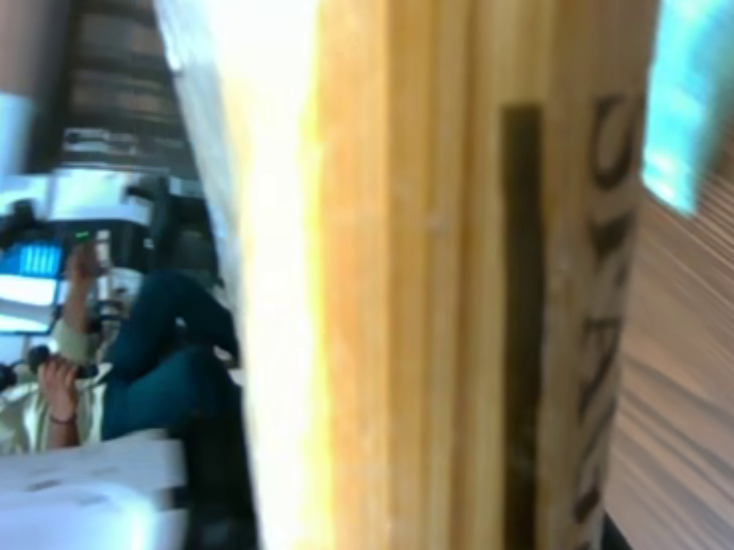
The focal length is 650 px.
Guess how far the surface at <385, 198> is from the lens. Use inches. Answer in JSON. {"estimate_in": 2.1}
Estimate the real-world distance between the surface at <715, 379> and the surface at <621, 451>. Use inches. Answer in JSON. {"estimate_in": 2.5}
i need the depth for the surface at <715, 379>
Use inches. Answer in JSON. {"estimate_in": 10.4}
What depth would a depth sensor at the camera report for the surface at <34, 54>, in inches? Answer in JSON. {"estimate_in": 16.1}
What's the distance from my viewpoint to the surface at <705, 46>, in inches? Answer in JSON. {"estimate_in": 9.9}
